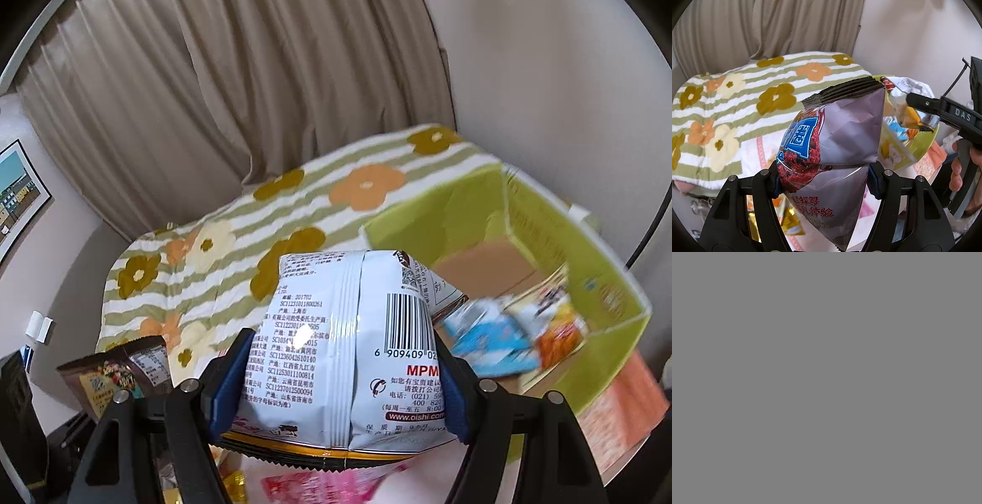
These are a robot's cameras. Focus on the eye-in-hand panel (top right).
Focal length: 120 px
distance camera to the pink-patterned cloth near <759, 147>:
32.0 cm
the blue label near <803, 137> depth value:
7.3 cm
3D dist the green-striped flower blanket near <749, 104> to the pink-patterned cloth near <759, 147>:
45.2 cm
